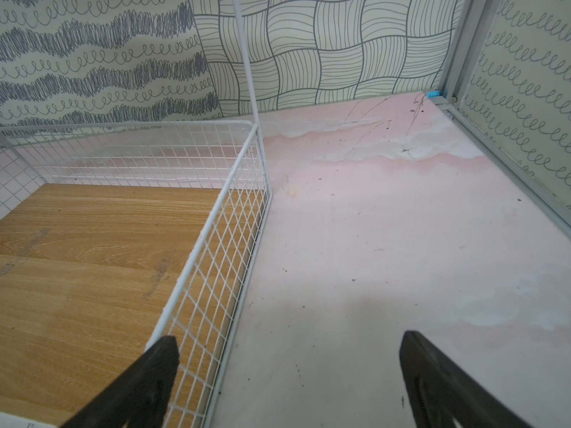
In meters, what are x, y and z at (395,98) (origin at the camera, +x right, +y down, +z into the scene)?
(0.171, -0.167, 0.367)

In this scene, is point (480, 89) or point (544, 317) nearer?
point (544, 317)

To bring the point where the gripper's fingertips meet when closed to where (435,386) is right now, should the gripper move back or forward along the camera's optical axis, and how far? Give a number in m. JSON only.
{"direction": "back", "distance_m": 0.020}

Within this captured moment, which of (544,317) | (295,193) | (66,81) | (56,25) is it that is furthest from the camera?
(66,81)

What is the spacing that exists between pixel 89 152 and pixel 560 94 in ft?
2.015

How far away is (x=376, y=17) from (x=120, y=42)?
0.375 metres

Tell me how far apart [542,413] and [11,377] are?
316mm

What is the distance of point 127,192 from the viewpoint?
273 mm

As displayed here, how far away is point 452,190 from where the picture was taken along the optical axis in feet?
0.780

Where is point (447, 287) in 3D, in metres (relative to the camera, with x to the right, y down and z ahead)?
(0.121, 0.051, 0.179)

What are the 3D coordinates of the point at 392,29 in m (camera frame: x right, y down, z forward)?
(0.160, -0.259, 0.353)

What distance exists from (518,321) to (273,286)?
16.9cm

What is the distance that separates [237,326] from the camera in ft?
0.582

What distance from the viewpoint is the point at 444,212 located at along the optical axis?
0.222 meters

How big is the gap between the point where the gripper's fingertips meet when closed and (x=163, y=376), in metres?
0.046

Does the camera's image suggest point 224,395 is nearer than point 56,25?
Yes

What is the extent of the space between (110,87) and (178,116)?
0.343 feet

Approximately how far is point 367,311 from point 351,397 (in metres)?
0.051

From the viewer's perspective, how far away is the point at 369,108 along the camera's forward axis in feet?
1.177

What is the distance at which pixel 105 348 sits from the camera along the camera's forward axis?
6.41 inches

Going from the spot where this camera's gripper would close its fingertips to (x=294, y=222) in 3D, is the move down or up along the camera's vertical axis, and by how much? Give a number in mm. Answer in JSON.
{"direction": "up", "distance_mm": 41}

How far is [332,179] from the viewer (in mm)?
269

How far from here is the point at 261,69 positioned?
0.381 metres

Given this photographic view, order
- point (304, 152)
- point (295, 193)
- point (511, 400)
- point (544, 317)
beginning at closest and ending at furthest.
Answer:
point (511, 400) < point (544, 317) < point (295, 193) < point (304, 152)

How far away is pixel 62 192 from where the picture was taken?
0.944 feet

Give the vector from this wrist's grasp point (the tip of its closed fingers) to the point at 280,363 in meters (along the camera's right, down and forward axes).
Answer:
(-0.005, 0.043, 0.063)

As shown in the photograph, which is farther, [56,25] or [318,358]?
[56,25]
